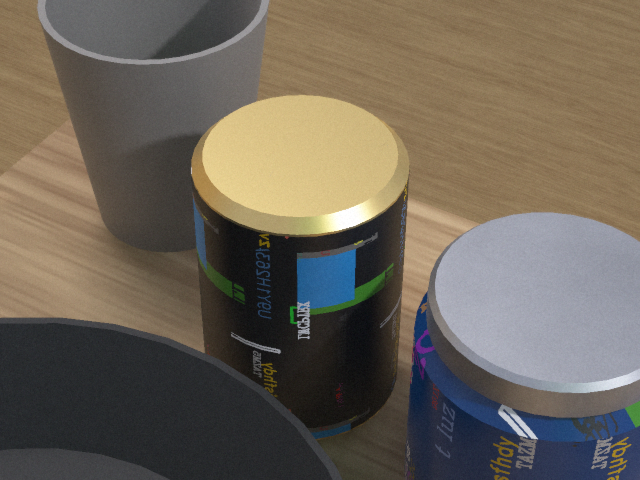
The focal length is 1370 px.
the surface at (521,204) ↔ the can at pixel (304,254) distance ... 118 cm
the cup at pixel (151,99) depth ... 52 cm
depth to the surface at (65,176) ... 62 cm
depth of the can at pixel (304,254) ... 44 cm
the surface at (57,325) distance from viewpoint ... 49 cm
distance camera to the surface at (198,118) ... 53 cm
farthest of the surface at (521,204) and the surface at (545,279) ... The surface at (521,204)
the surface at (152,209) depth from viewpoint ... 57 cm
